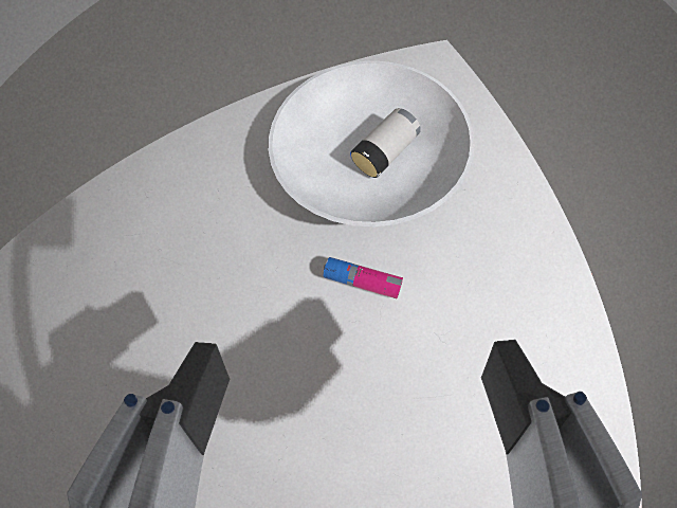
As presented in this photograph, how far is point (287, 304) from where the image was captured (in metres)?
0.22

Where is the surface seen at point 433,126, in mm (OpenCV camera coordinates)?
(72, -98, 230)

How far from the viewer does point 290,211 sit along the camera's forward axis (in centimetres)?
23.6

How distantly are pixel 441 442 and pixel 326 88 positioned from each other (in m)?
0.27

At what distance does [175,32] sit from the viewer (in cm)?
174.0

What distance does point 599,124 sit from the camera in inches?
46.55

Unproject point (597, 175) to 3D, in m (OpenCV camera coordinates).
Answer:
(1.167, -0.356, 1.118)

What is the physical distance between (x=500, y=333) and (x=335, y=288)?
0.12 m

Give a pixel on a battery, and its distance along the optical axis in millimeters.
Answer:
(363,277), 202 millimeters

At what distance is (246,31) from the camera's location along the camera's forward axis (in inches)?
63.12

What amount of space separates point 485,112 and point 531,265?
0.13m

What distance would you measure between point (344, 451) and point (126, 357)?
0.616ft

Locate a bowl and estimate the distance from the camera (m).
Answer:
(345, 119), 0.248 m

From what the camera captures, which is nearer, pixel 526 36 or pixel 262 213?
pixel 262 213

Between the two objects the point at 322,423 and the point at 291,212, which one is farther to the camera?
the point at 291,212

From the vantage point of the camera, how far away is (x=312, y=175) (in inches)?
9.12

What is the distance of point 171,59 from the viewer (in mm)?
1635

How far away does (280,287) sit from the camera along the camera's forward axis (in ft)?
0.73
